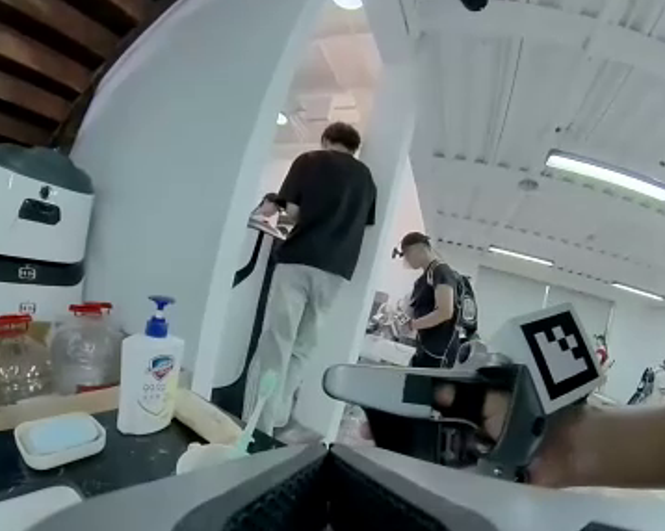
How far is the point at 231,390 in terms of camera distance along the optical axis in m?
1.194

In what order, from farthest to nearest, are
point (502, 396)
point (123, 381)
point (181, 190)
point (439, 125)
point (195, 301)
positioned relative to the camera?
point (439, 125)
point (181, 190)
point (195, 301)
point (123, 381)
point (502, 396)

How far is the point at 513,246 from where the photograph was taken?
13.542 ft

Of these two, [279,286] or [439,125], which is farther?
[439,125]

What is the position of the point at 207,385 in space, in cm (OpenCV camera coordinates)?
(-41.3, 38.8, 81.4)

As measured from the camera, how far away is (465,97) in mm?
2074

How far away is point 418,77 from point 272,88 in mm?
1419

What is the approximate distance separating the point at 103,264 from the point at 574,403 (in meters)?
1.477

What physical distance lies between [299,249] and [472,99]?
79.33 inches

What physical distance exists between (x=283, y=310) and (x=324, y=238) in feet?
1.251

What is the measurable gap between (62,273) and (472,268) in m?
5.204

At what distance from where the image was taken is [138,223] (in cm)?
96.3

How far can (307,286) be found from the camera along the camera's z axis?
129.6 cm

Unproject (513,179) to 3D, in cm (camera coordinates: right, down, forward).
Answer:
(210.9, -105.2, 296.3)

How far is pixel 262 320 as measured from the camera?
1.400m

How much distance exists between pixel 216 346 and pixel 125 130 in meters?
1.207

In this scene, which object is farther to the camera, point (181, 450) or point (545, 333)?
point (181, 450)

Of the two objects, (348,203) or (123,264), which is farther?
(348,203)

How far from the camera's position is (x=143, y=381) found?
0.307 m

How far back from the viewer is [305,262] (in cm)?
127.3

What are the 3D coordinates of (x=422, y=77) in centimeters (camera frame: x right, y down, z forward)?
(66.4, -140.6, 186.8)

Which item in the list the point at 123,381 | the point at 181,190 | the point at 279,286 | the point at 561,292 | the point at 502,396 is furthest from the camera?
the point at 561,292

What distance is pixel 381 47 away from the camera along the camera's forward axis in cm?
154.7
